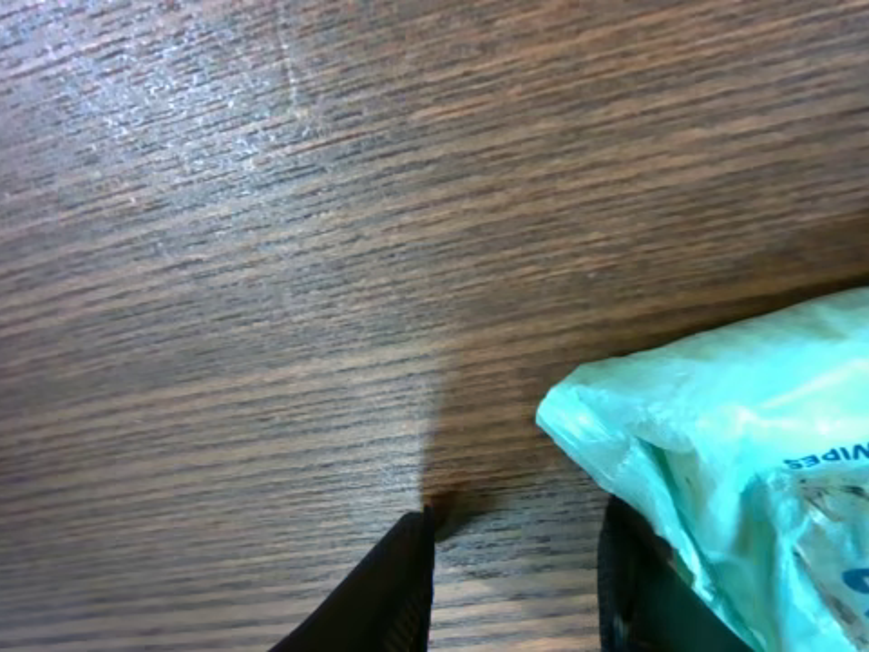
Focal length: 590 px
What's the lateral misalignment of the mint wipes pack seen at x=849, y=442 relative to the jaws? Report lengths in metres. About 0.040 metres to the right, I think.
